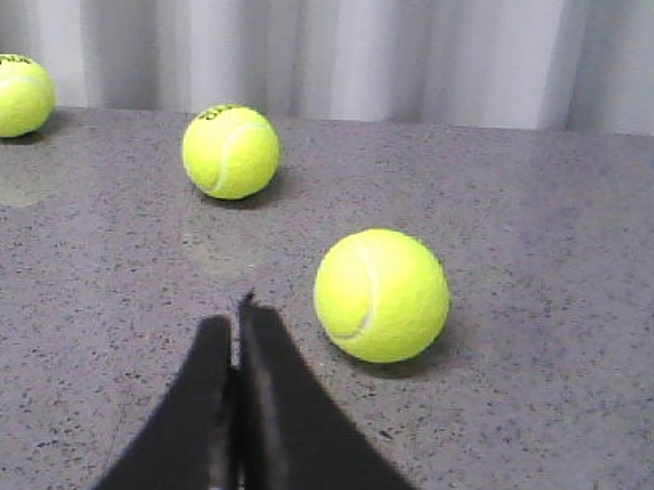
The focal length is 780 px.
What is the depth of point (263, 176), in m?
0.53
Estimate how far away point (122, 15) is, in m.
0.68
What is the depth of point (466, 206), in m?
0.55
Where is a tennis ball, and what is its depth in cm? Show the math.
Location: (383, 296)
Opposite edges: (313, 296), (450, 296)
Size in the image = 450 - 313 = 137 px
Actual size ≈ 6.7 cm
Depth = focal length × actual size / size in the image = 780 × 6.7 / 137 = 38.1 cm
